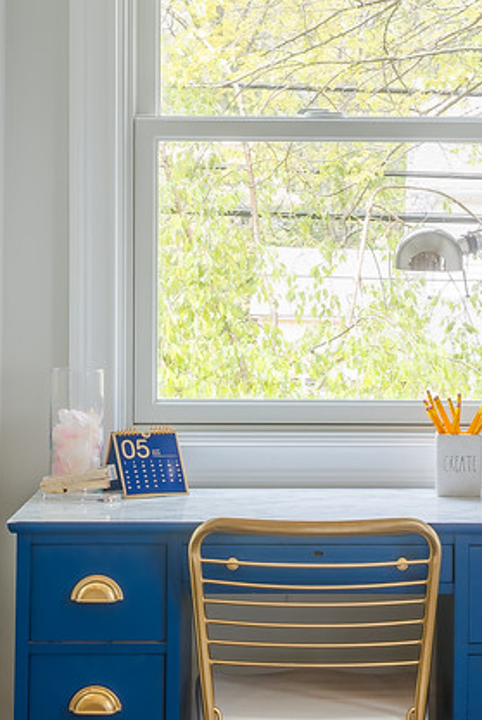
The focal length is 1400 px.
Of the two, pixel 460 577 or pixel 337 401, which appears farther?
pixel 337 401

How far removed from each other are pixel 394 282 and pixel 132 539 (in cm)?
90

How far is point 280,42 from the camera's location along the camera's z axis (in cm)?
312

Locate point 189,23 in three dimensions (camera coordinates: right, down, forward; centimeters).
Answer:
(-12, -76, 314)

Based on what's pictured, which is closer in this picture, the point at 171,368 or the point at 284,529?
the point at 284,529

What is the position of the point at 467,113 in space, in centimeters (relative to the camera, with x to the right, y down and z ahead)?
(51, -56, 313)

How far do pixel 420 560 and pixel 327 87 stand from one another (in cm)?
111

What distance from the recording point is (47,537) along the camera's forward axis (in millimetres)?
2676

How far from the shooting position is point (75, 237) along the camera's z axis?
305cm

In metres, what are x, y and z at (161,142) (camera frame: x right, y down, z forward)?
(-0.18, -0.49, 3.16)

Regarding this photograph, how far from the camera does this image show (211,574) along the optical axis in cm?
270

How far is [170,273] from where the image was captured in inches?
125

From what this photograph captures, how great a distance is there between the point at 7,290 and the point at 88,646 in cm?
82

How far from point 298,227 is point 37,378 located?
67cm

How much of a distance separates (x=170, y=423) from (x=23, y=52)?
34.9 inches

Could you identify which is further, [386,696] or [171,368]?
[171,368]

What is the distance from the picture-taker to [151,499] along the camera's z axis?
2.88 meters

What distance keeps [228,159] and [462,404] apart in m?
0.77

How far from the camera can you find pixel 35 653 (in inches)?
106

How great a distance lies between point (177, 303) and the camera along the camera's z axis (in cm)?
319

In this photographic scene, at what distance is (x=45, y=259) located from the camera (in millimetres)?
3079
